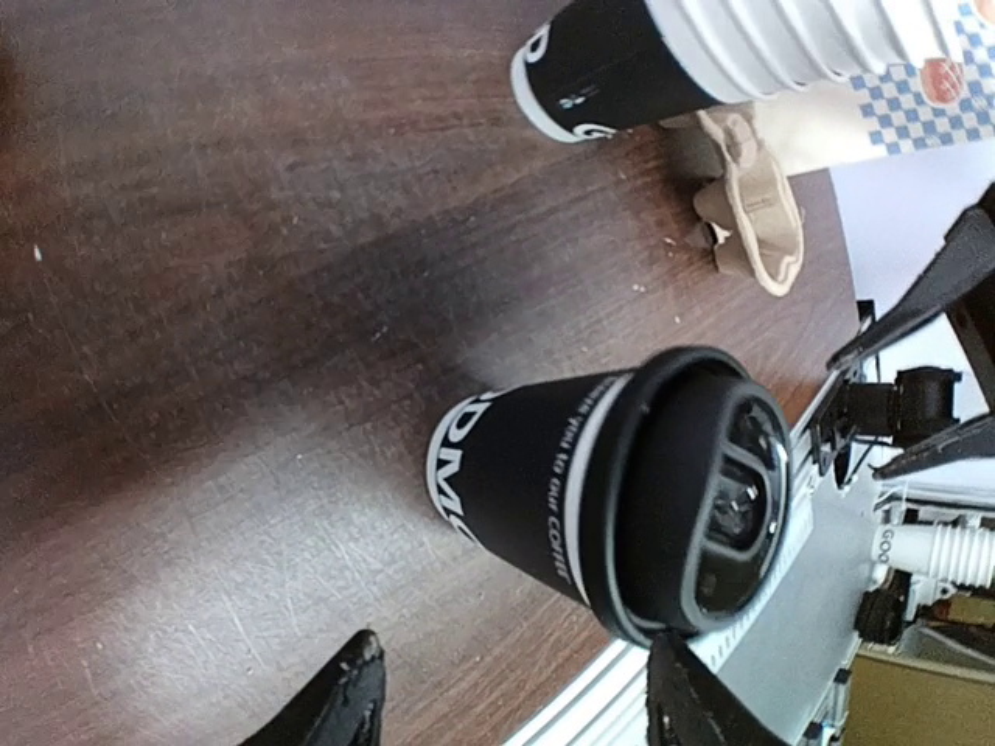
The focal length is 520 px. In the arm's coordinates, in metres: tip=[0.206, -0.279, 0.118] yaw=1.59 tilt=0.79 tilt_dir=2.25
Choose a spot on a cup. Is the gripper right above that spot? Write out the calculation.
Cup: at (633, 488)
Going straight down, the gripper lands at: (327, 535)
Gap right in the picture ≈ 0.036 m
Gap up in the picture ≈ 0.030 m
Picture right, in the arm's axes = (cos(yaw), sin(yaw)) = (cos(1.59), sin(1.59)) = (-0.019, 1.000)
Picture up, in the arm's axes = (-sin(yaw), cos(yaw)) = (-1.000, -0.019)
Move = gap right × picture right + gap up × picture up = 0.036 × (-0.019, 1.000) + 0.030 × (-1.000, -0.019) = (-0.031, 0.035) m
Target = tip + move = (0.206, -0.279) + (-0.031, 0.035) = (0.175, -0.244) m
Length of the move = √((-0.031)² + 0.035²) = 0.047 m
Lined up (within 0.02 m)? 0.047 ≥ 0.02, so no
